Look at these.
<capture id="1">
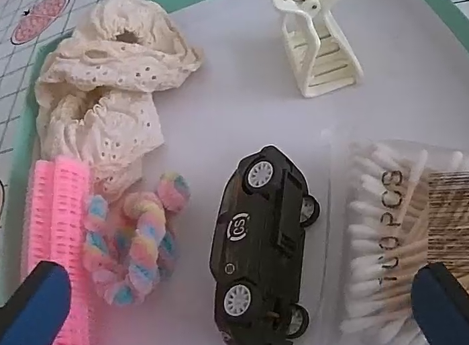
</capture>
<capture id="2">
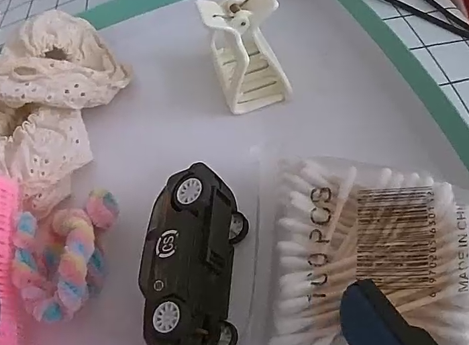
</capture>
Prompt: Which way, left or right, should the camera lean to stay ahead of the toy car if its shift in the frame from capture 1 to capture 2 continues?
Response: left

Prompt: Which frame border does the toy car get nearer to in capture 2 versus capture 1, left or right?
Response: left

